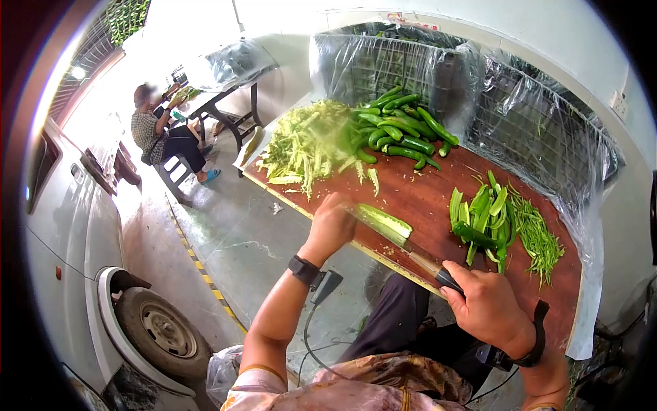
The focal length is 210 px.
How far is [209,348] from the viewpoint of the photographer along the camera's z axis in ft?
2.722

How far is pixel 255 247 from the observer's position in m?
1.220

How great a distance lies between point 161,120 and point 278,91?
0.974 meters

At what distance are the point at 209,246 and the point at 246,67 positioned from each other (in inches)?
47.42

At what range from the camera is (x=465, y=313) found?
19.8cm

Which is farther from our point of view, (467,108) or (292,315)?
(467,108)

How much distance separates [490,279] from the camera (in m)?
0.183

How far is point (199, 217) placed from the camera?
1.350 meters

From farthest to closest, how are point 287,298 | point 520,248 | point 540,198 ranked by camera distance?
1. point 540,198
2. point 520,248
3. point 287,298

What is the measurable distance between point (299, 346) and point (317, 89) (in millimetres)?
1122

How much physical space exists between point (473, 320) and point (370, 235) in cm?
25.6

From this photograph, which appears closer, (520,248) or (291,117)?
(520,248)

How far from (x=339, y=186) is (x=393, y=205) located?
12.7 cm

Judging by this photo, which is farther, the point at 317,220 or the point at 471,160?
the point at 471,160

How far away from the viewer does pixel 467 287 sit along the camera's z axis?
0.651 ft

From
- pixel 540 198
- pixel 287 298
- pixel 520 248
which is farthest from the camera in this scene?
pixel 540 198

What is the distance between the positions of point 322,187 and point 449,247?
30.2 centimetres

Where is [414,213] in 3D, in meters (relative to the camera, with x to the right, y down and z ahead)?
(0.140, -0.008, 0.423)

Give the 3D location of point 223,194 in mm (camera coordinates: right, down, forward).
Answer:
(-978, -180, 1453)

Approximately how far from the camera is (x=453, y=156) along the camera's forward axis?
0.496 m

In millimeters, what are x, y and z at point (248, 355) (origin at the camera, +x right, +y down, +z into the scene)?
(-149, 208, 241)

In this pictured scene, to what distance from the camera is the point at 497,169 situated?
0.458 m

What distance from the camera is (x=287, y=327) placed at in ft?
1.025
